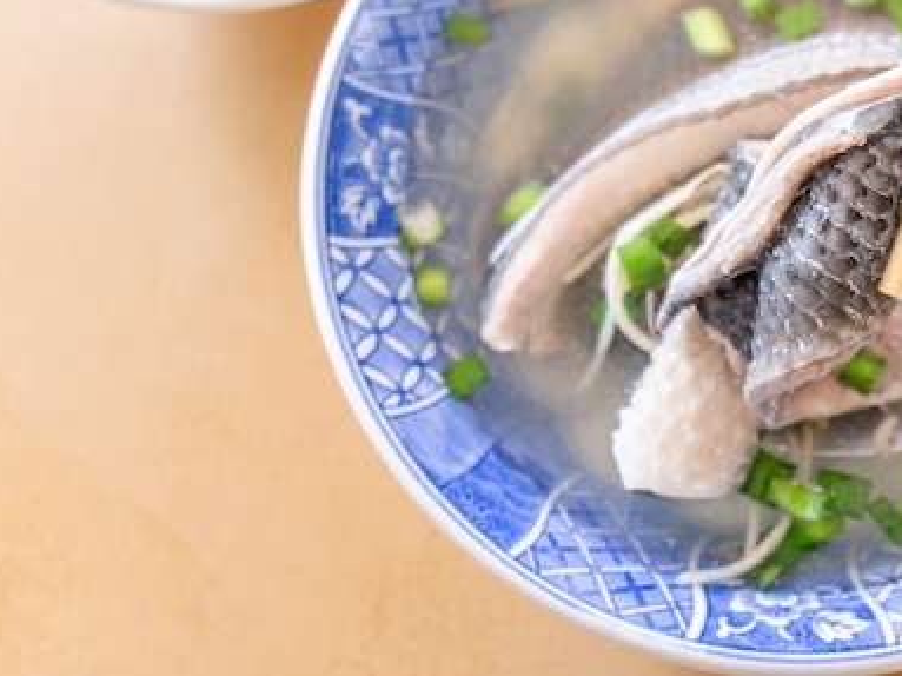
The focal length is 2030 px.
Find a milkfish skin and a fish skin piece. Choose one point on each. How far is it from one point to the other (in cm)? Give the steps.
Milkfish skin: pixel (853, 236), depth ≈ 29.9 cm
Fish skin piece: pixel (655, 168), depth ≈ 34.9 cm
Gap across the image ≈ 3.3 cm
Depth gap = 34.9 - 29.9 = 5.0 cm
Straight-line distance = sqrt(gap across the image^2 + depth gap^2) = sqrt(3.3^2 + 5.0^2) = 6.0 cm
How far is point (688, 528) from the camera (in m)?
0.336
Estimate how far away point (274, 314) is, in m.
0.365
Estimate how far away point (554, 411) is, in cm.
34.6
